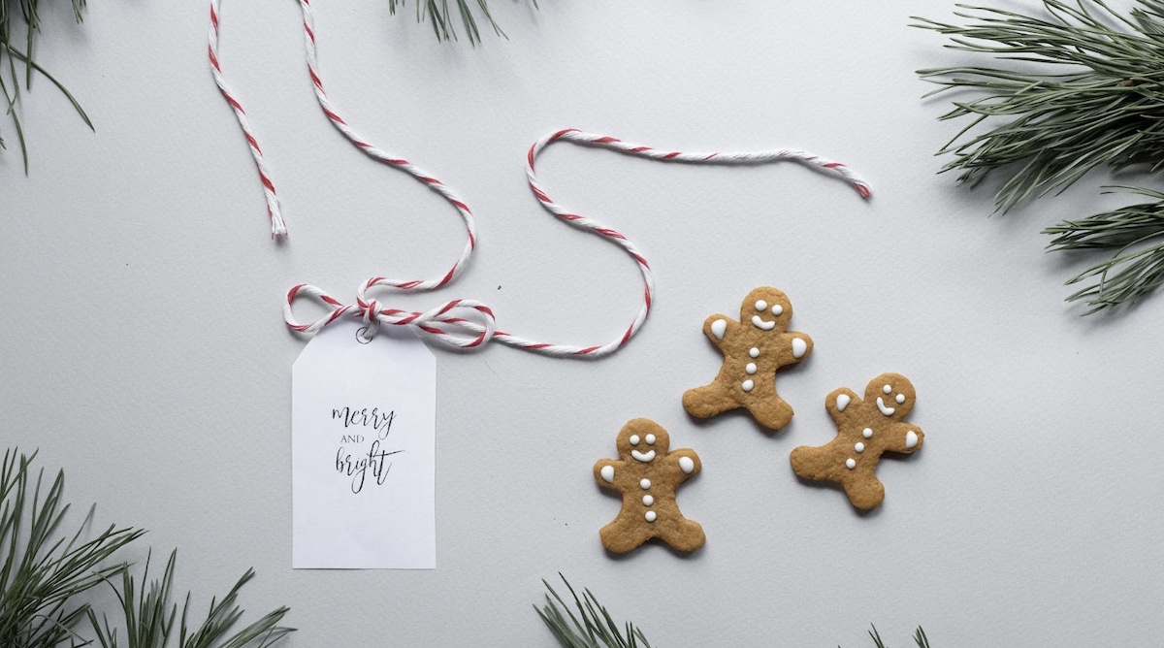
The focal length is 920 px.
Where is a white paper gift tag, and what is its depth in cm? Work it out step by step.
Pixel: (363, 450)
Edges: (361, 325), (363, 567)
Size in pixels = sqrt((363 - 361)**2 + (567 - 325)**2) = 242 px
Physical size ~ 8.5 cm
Distance = focal length * physical size / size in pixels = 920 * 8.5 / 242 = 32.3 cm
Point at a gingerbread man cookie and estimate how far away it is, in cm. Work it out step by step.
Pixel: (751, 360)
Edges: (731, 408), (779, 291)
Size in pixels = sqrt((779 - 731)**2 + (408 - 291)**2) = 126 px
Physical size ~ 4.3 cm
Distance = focal length * physical size / size in pixels = 920 * 4.3 / 126 = 31.4 cm
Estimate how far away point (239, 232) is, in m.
0.322
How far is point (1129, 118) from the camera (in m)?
0.308
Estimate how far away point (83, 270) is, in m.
0.323
